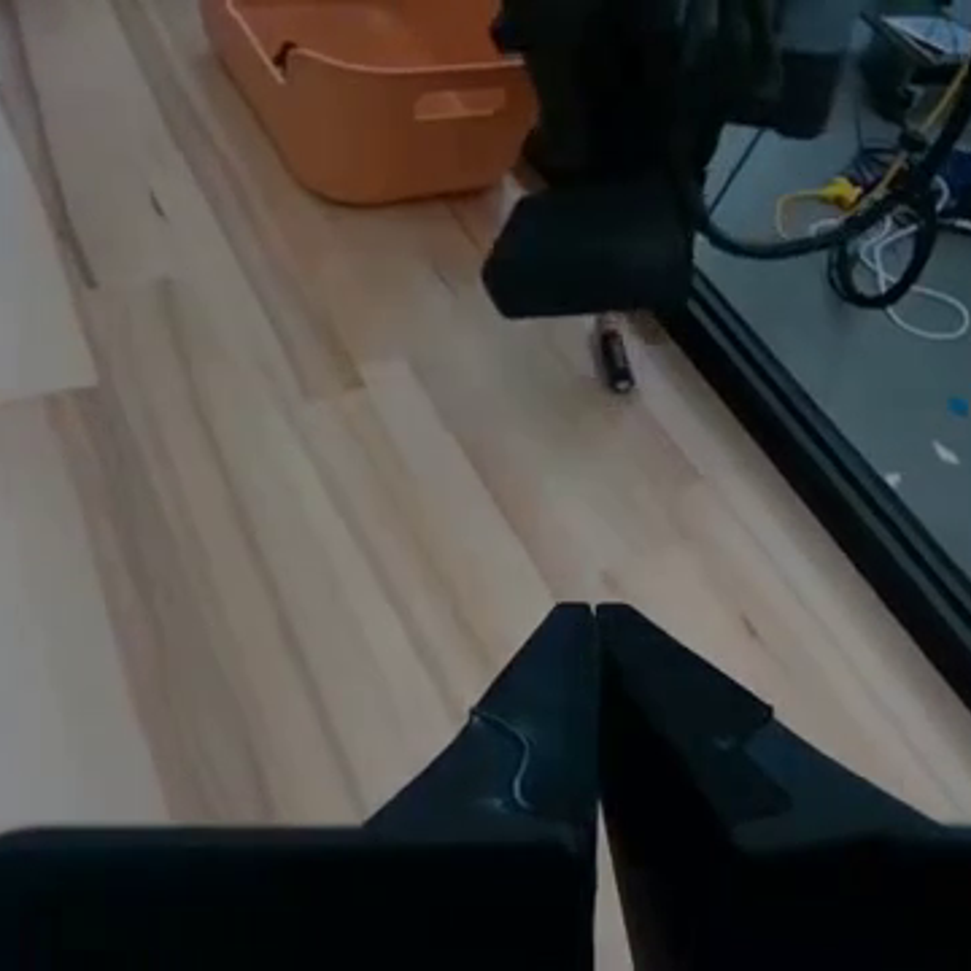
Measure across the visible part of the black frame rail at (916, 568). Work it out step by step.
Real span ≈ 3.1 cm
Opposite edges: (883, 597), (940, 548)
Apparent span = sqrt((940 - 883)^2 + (597 - 548)^2) = 75 px
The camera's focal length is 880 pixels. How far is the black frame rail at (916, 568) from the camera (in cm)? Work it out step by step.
Depth = focal length * real span / apparent span = 880 * 3.1 / 75 = 36.4 cm
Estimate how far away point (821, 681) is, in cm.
32.7
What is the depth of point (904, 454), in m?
1.70
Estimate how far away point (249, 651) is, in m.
0.28
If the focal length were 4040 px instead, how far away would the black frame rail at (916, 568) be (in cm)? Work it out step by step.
Depth = focal length * real span / apparent span = 4040 * 3.1 / 75 = 167.0 cm
